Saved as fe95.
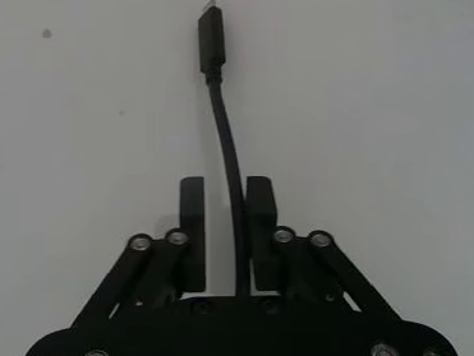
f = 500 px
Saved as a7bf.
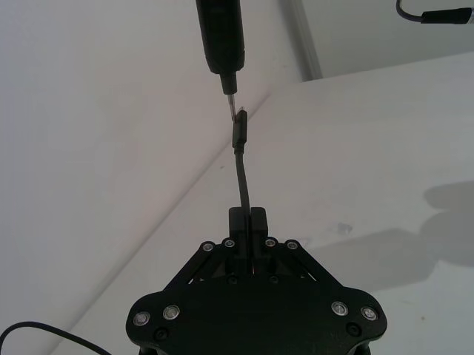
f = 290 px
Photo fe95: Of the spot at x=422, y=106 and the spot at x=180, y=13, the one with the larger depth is the spot at x=180, y=13.
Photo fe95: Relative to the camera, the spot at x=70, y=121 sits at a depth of 0.203 m.
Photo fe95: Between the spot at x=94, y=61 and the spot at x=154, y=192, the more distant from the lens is the spot at x=94, y=61.
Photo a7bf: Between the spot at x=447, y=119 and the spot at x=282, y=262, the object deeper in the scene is the spot at x=447, y=119.
